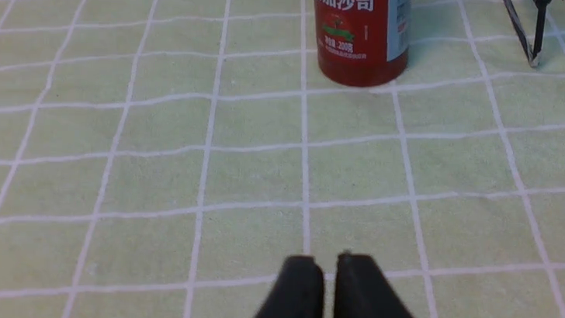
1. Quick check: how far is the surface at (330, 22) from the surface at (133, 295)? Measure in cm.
16.0cm
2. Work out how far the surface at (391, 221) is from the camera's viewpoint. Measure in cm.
29.9cm
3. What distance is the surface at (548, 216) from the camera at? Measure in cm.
29.3cm
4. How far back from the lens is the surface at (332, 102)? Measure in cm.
35.8cm
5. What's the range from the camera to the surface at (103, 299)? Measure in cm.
28.3cm
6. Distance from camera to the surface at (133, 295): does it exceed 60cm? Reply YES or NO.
NO
